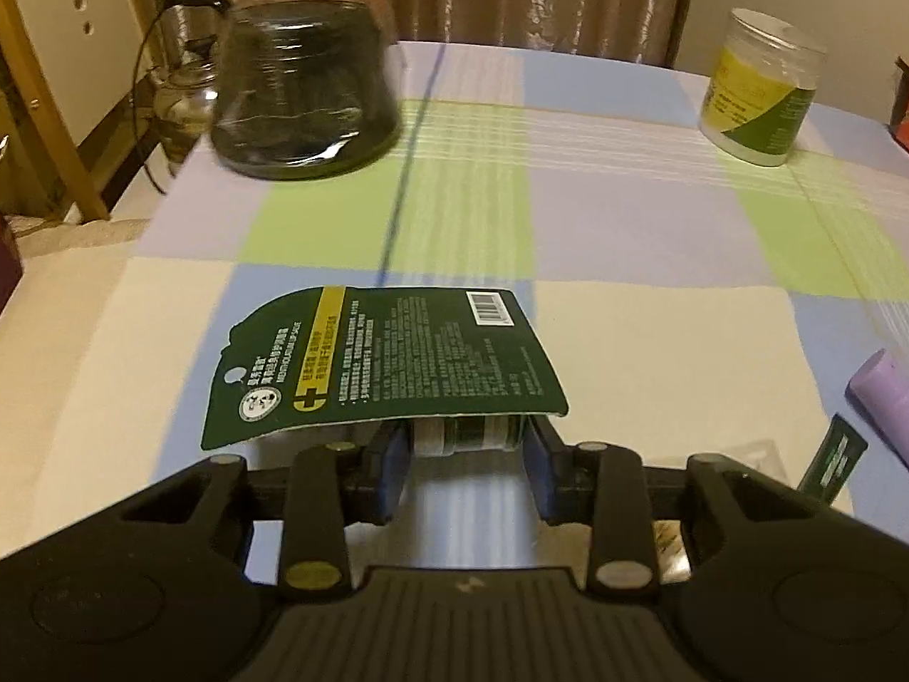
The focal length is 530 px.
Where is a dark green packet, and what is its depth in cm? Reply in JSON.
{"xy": [323, 355], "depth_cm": 16.1}
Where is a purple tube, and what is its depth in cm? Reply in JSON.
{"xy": [901, 413], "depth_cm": 18.8}
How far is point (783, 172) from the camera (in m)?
0.348
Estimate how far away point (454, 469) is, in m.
0.187
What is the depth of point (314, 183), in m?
0.291
